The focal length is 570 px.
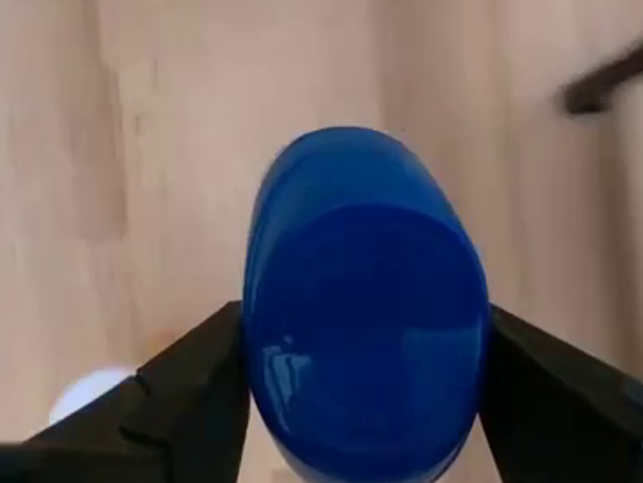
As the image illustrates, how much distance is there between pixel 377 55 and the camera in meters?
0.236

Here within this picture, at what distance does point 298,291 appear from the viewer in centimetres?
8.5

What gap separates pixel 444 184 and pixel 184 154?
4.34 inches

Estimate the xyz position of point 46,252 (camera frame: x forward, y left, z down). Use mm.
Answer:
(241, 118, 5)

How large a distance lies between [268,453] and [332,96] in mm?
153

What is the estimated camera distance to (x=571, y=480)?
72 millimetres

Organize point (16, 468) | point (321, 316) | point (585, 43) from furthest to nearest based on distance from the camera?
point (585, 43) → point (321, 316) → point (16, 468)

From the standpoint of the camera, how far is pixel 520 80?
0.773 feet

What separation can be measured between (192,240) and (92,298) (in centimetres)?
5.0

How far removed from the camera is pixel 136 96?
0.238m

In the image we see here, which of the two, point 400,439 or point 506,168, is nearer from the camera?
point 400,439

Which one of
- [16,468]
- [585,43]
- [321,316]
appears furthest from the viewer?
[585,43]

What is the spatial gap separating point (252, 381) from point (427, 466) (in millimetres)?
30

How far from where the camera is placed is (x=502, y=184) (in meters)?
0.237

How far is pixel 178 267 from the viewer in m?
0.240

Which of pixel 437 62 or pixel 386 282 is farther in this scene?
pixel 437 62

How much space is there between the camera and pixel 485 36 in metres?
0.235

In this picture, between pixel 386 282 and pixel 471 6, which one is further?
pixel 471 6

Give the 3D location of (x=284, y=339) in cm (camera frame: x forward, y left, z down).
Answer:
(8.5, 0.6, 1.5)

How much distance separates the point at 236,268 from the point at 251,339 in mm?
155

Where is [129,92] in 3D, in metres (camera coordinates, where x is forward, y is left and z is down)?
(0.239, 0.082, -0.063)

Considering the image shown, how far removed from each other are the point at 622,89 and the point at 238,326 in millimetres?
165

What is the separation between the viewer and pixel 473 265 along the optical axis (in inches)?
3.47
